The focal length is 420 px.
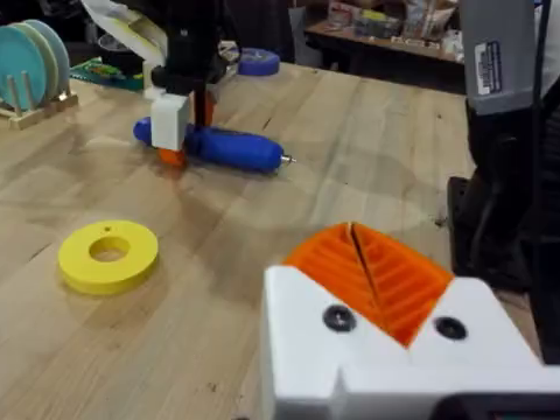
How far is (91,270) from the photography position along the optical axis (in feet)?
1.18

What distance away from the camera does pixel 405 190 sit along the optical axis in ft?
1.86

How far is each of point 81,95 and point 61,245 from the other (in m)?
0.40

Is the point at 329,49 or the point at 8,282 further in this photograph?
the point at 329,49

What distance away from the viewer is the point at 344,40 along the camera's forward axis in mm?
2127

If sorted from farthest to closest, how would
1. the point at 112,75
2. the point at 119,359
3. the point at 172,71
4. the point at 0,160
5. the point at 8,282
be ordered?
the point at 112,75 → the point at 0,160 → the point at 172,71 → the point at 8,282 → the point at 119,359

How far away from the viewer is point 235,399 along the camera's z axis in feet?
0.98

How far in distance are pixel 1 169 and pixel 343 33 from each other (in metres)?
1.98

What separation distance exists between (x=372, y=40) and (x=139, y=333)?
2.08m

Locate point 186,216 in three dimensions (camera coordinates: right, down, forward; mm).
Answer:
(-104, 7, 464)

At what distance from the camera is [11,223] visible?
0.42 meters

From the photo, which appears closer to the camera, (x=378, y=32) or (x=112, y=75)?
(x=112, y=75)

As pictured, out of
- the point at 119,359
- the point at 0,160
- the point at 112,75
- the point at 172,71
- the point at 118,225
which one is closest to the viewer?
the point at 119,359

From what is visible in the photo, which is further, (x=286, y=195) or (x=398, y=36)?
(x=398, y=36)

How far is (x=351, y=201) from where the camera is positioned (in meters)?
0.53

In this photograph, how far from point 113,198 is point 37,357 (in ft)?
0.69

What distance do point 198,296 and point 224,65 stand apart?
0.30m

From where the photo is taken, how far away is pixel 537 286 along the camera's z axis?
410 millimetres

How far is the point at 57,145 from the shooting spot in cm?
55.9

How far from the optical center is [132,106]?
686 millimetres

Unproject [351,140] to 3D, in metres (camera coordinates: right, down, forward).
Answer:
(0.111, -0.108, 0.674)

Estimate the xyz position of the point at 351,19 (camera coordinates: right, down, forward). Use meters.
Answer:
(0.364, -0.979, 2.227)

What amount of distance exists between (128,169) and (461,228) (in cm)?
40.1
